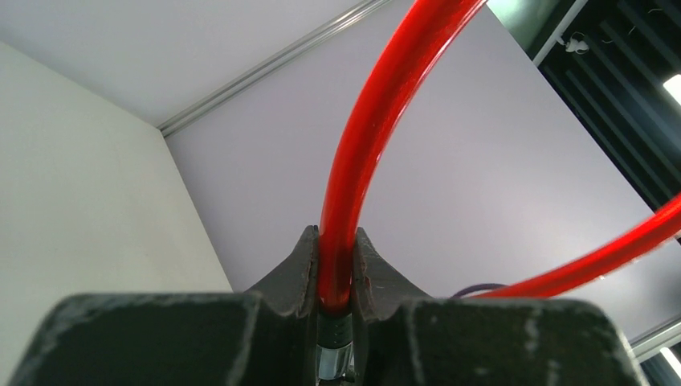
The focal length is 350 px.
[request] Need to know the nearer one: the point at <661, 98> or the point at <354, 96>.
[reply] The point at <354, 96>
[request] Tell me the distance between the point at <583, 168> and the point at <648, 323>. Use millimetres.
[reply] About 355mm
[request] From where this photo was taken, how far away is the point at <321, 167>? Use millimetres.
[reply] About 890mm
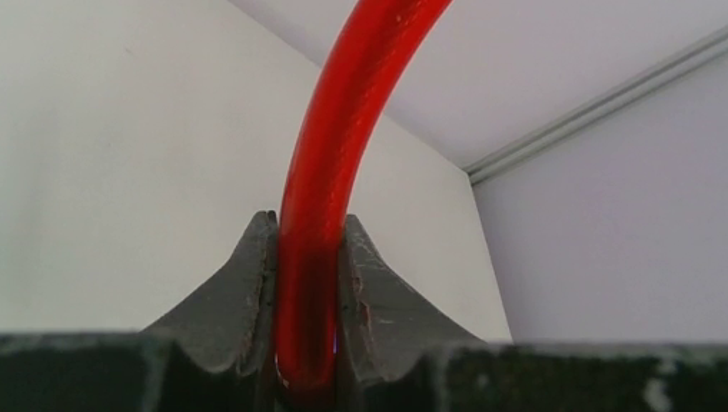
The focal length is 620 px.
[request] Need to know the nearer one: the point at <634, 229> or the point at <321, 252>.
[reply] The point at <321, 252>
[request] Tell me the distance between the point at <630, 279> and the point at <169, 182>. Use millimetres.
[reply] About 666mm
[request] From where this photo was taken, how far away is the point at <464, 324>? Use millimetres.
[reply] About 827mm
